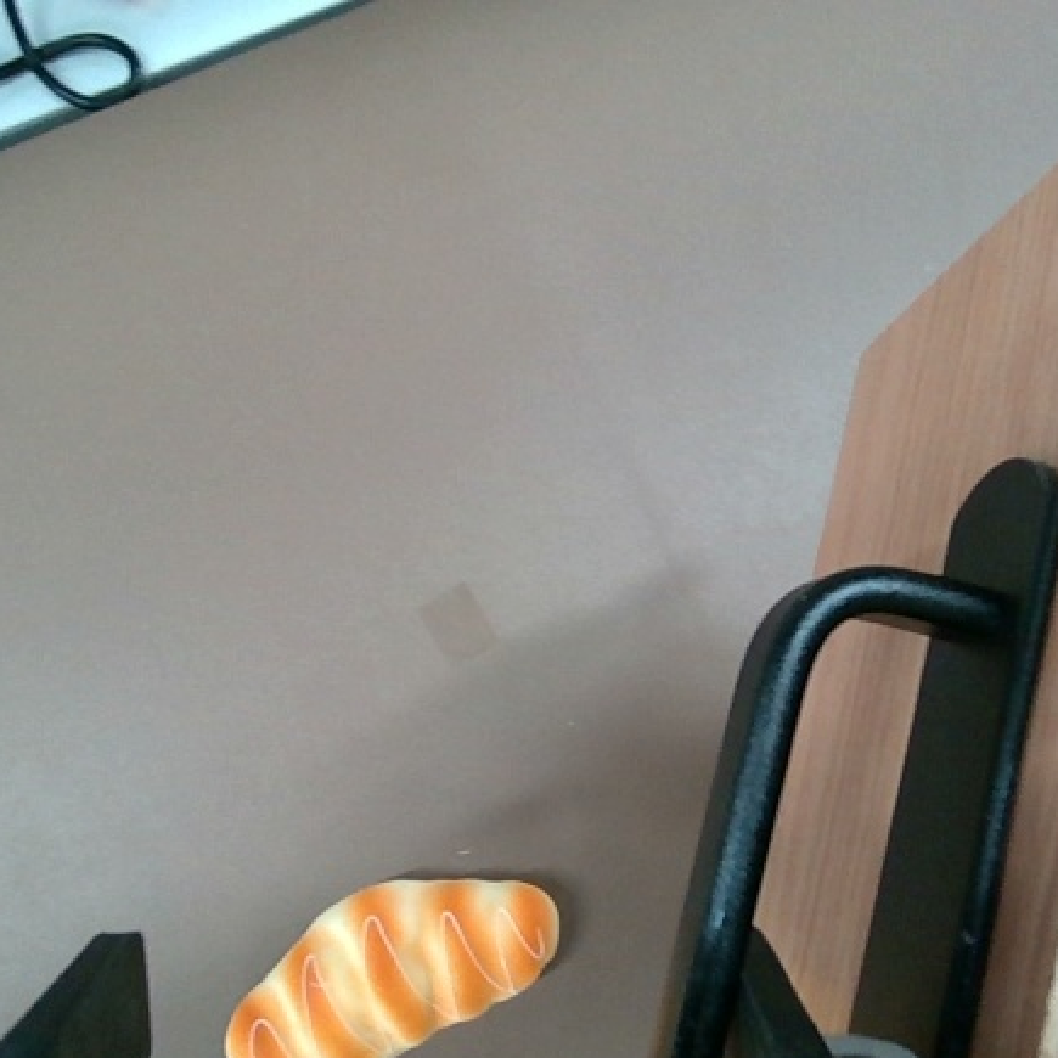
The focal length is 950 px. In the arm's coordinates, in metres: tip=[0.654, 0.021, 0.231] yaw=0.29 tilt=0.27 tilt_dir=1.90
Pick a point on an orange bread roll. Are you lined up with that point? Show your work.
Orange bread roll: pixel (395, 983)
Where the gripper would land: (463, 783)
Gap right in the picture ≈ -0.024 m
Gap up in the picture ≈ -0.069 m
Picture right, in the arm's axes = (cos(yaw), sin(yaw)) = (cos(0.29), sin(0.29)) = (0.958, 0.286)
Picture up, in the arm's axes = (-sin(yaw), cos(yaw)) = (-0.286, 0.958)
Move = gap right · picture right + gap up · picture up = -0.024 · (0.958, 0.286) + (-0.069) · (-0.286, 0.958) = (-0.003, -0.073) m
Goal = tip + move = (0.654, 0.021) + (-0.003, -0.073) = (0.651, -0.052) m
Distance to move = √((-0.003)² + (-0.073)²) = 0.073 m
Lined up (within 0.02 m)? 0.073 ≥ 0.02, so no
